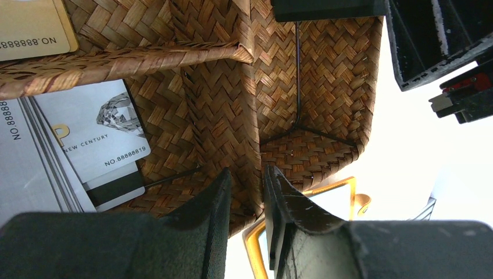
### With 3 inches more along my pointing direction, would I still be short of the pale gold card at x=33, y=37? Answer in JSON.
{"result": false}

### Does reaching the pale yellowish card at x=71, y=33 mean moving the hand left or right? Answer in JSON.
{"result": "left"}

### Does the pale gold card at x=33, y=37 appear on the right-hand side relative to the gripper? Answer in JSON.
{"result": false}

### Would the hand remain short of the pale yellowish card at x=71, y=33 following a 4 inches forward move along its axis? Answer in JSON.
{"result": false}

